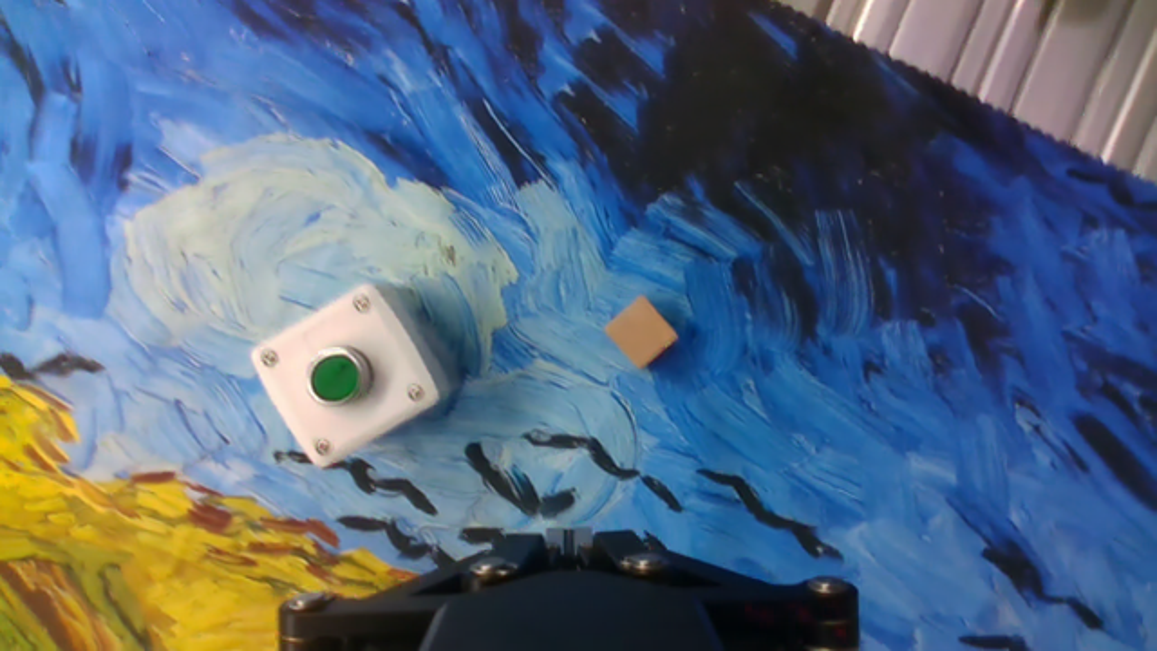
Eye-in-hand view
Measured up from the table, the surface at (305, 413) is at 2.8 inches.
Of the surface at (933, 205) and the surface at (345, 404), the surface at (933, 205) is lower.
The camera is 18.7 inches above the table.
